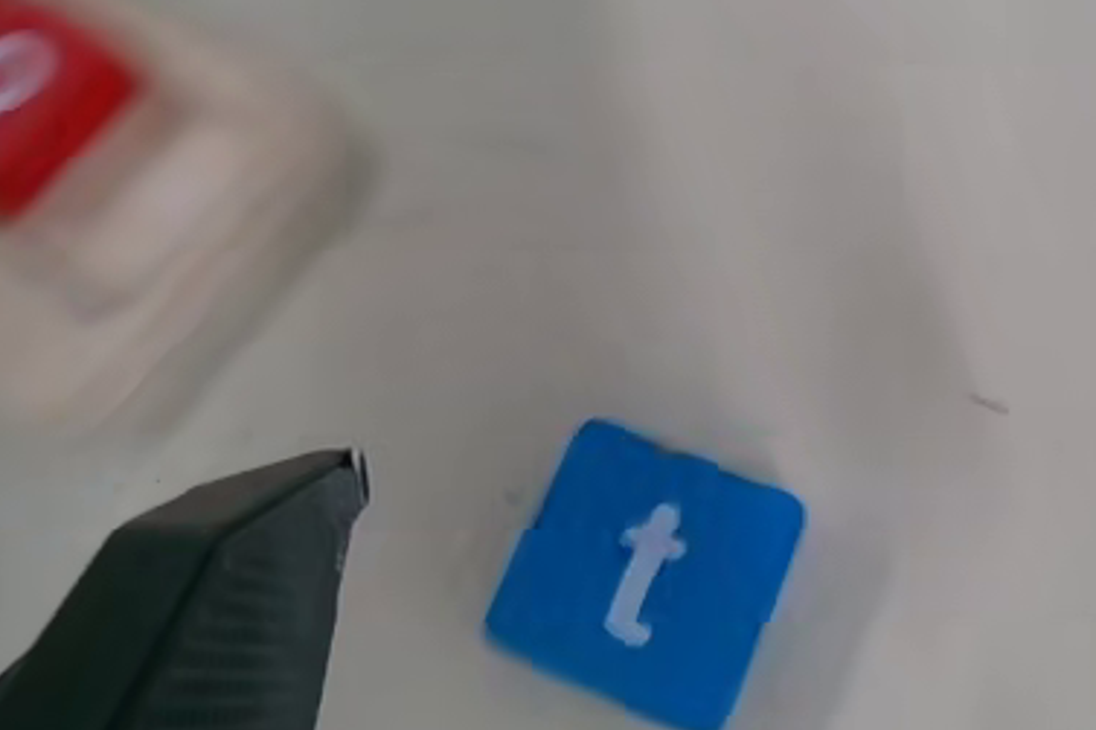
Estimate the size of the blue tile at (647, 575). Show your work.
Actual span ≈ 3.3 cm
Edges: (529, 528), (766, 624)
Span in the image = √((766 − 529)² + (624 − 528)²) = 256 px
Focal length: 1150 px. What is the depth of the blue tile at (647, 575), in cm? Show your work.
Distance = focal length × actual span ÷ span in the image = 1150 × 3.3 ÷ 256 = 14.8 cm
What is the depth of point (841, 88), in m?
0.193
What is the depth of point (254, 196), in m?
0.174
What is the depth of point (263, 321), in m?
0.178
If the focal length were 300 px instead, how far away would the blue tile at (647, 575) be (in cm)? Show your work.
Distance = focal length × actual span ÷ span in the image = 300 × 3.3 ÷ 256 = 3.9 cm
